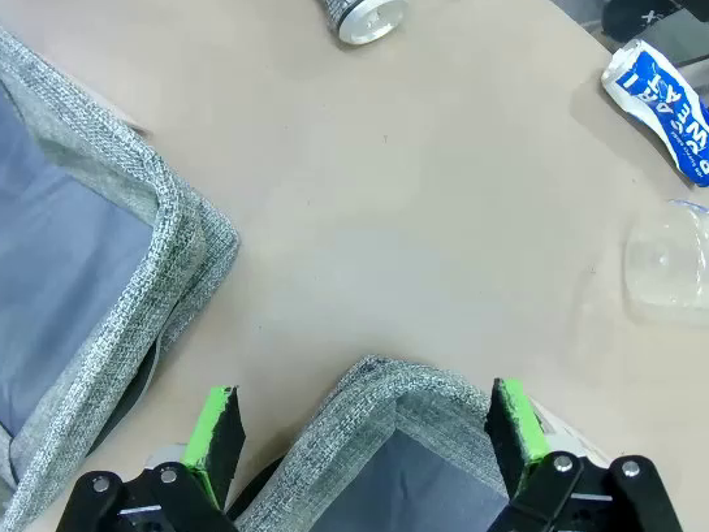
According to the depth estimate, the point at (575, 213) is 30.0 cm from the camera.
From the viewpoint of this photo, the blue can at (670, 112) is 28.8 cm away.
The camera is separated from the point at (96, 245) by 24.3 cm.
